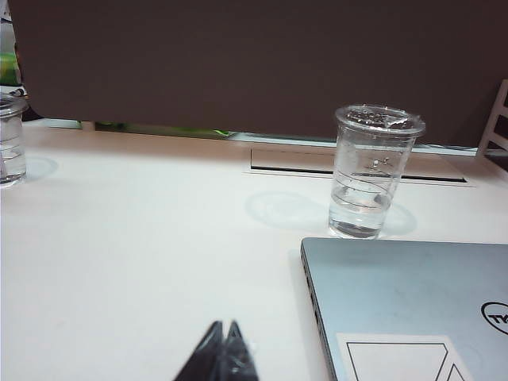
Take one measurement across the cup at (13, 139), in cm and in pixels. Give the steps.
Real size ≈ 11.4 cm
Opposite edges: (13, 97), (13, 183)
Apparent size = 183 - 97 = 86 px
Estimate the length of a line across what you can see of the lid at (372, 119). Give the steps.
Real size ≈ 9.2 cm
Opposite edges: (335, 114), (424, 126)
Apparent size = sqrt((424 - 335)^2 + (126 - 114)^2) = 90 px
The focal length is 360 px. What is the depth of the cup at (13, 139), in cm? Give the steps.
Distance from the camera = focal length * real size / apparent size = 360 * 11.4 / 86 = 47.7 cm
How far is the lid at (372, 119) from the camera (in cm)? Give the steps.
Distance from the camera = focal length * real size / apparent size = 360 * 9.2 / 90 = 36.8 cm
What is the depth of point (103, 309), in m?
0.308
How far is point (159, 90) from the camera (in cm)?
66.6
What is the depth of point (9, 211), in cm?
42.8
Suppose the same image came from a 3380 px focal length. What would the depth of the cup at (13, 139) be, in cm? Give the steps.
Distance from the camera = focal length * real size / apparent size = 3380 * 11.4 / 86 = 448.0 cm
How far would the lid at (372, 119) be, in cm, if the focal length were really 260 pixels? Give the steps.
Distance from the camera = focal length * real size / apparent size = 260 * 9.2 / 90 = 26.6 cm
